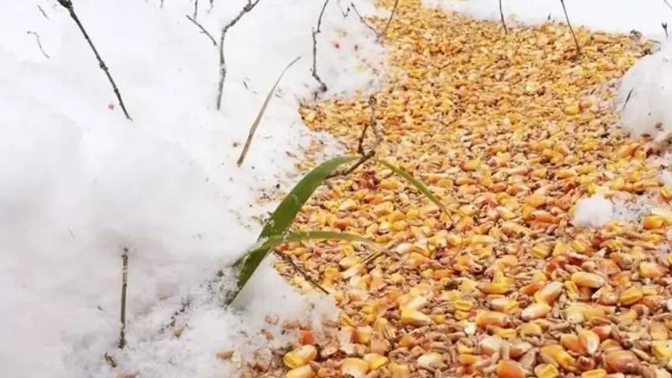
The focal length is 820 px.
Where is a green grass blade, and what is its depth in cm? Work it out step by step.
Location: (283, 219)
Edge pixels: (226, 302), (338, 156)
Apparent span = √((338 - 226)² + (302 - 156)²) = 184 px
True span ≈ 5.1 cm
Distance from the camera = focal length × true span / apparent span = 820 × 5.1 / 184 = 22.7 cm
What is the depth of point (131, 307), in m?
0.221
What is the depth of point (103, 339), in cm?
21.3
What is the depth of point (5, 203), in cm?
20.6
